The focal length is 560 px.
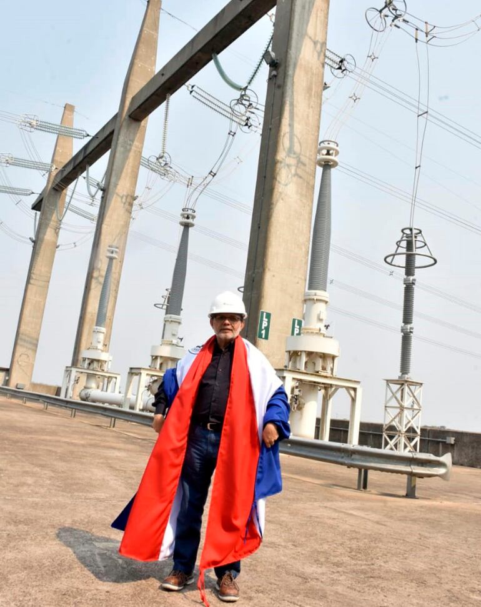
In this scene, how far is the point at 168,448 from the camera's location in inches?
130

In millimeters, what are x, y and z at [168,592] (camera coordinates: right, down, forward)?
(-389, 1555, 3016)

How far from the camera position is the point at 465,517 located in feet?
21.2

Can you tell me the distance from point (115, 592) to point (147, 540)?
0.35 meters

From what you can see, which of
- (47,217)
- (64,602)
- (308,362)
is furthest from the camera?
(47,217)

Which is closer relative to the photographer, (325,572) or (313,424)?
(325,572)

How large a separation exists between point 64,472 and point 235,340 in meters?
3.84

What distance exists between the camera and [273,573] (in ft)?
11.4

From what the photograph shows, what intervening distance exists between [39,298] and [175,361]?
21614 millimetres

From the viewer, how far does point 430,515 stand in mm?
6344

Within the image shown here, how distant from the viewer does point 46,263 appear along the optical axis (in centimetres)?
4141

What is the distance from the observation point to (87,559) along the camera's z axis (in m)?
3.35

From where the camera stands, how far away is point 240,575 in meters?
3.45

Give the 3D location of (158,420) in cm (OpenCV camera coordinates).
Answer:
(-51, 73, 351)

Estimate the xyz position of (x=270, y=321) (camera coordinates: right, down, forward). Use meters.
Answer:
(0.82, 0.49, 15.20)

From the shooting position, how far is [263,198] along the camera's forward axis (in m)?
16.1

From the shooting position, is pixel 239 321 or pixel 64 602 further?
pixel 239 321

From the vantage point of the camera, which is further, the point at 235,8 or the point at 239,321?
the point at 235,8

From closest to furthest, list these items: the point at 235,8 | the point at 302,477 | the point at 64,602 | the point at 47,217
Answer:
1. the point at 64,602
2. the point at 302,477
3. the point at 235,8
4. the point at 47,217

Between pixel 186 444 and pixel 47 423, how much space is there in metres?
11.0

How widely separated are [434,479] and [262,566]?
32.8 ft

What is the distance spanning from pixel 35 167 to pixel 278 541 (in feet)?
148

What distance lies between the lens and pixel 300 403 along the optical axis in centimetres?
1313
